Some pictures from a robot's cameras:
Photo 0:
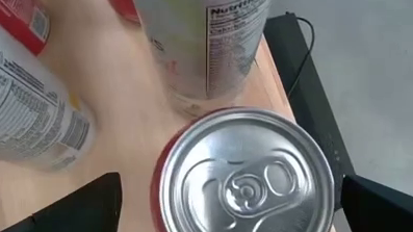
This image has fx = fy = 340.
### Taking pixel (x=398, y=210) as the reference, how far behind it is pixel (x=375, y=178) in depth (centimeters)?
around 115.5 cm

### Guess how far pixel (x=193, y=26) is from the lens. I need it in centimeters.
around 11.6 cm

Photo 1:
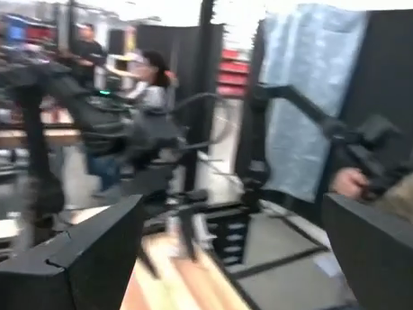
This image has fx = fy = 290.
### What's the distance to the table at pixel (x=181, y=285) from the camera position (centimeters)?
around 63.5 cm

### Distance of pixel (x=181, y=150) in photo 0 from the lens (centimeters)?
around 10.0 cm

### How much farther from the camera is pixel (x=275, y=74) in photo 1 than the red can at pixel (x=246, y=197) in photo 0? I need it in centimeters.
237.8 cm

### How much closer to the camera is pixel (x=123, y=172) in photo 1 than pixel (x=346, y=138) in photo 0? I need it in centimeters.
82.7 cm

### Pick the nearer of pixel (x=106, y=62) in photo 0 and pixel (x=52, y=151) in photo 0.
pixel (x=52, y=151) in photo 0

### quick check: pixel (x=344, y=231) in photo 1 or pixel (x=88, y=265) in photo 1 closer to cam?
pixel (x=88, y=265) in photo 1

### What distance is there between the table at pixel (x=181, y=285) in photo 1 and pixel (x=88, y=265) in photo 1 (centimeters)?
around 62.7 cm

